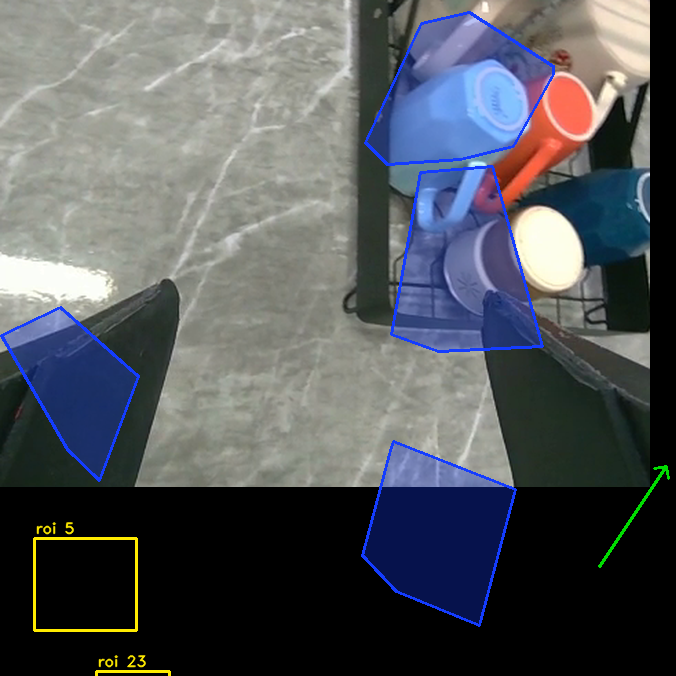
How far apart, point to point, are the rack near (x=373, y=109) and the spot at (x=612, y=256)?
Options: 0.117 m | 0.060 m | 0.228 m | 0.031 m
0.228 m
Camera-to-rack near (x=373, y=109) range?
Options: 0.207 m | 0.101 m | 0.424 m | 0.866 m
0.424 m
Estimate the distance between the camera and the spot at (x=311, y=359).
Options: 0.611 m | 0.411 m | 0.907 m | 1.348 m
0.411 m
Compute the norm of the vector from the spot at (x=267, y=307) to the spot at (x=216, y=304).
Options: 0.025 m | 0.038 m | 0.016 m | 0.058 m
0.038 m
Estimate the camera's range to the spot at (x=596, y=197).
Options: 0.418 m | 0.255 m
0.418 m
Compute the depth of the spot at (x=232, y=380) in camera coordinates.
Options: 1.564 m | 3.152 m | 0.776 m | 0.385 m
0.385 m
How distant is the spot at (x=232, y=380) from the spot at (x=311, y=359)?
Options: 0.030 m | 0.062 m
0.062 m
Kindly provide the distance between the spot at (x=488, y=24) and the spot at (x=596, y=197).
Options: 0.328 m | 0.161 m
0.161 m
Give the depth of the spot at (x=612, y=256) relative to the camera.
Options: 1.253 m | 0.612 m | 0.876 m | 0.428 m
0.428 m
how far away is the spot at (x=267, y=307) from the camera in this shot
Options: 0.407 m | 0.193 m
0.407 m
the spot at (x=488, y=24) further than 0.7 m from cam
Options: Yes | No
No
